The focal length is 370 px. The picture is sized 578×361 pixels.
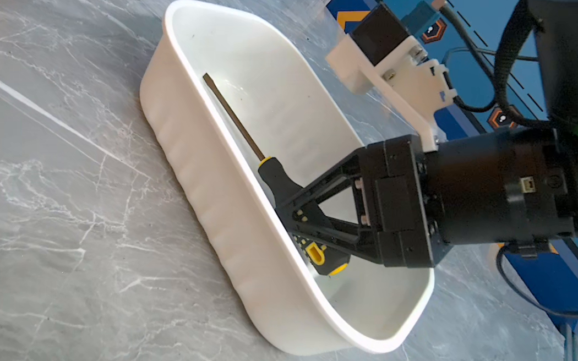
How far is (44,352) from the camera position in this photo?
0.14 m

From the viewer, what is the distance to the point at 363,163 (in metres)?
0.24

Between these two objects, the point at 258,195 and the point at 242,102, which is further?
the point at 242,102

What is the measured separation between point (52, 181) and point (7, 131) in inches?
1.40

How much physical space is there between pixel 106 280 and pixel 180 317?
46 mm

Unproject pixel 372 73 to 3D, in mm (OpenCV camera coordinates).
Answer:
(51, -65, 260)

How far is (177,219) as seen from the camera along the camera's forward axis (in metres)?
0.23

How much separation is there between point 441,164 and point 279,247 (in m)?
0.10

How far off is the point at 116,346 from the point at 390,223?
159 millimetres

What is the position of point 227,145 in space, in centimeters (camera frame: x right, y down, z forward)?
(-3.6, -1.9, 20.7)

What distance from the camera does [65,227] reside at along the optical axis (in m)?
0.17

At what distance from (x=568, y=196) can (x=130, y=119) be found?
0.818ft

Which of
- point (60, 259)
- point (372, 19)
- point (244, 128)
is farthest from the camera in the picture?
point (244, 128)

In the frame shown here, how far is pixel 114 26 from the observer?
28.3 cm

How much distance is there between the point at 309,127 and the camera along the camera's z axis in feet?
1.16

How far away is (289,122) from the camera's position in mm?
359

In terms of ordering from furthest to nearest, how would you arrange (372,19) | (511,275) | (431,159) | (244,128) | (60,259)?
1. (511,275)
2. (244,128)
3. (372,19)
4. (431,159)
5. (60,259)

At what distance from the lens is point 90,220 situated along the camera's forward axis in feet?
0.61

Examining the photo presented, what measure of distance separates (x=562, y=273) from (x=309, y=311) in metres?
0.72

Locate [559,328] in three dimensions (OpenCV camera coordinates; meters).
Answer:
(0.429, 0.228, 0.723)

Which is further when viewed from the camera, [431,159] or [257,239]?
[431,159]

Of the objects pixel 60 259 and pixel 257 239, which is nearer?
pixel 60 259

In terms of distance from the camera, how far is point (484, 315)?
0.51m
